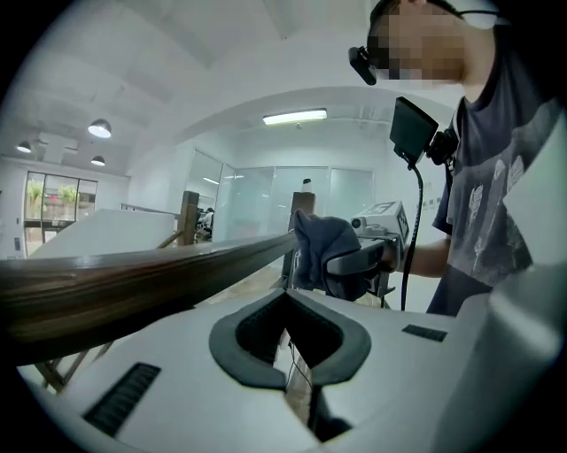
<question>How far are the cloth at column 322, row 246 and pixel column 282, row 149 from each other? In m, please.</question>
<answer>3.28</answer>
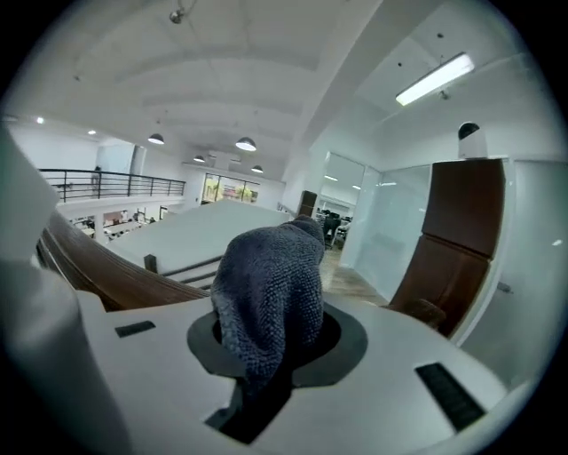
<question>How far are pixel column 310, row 158 and pixel column 167, row 269 from each other? In m, please.</question>
<answer>3.02</answer>
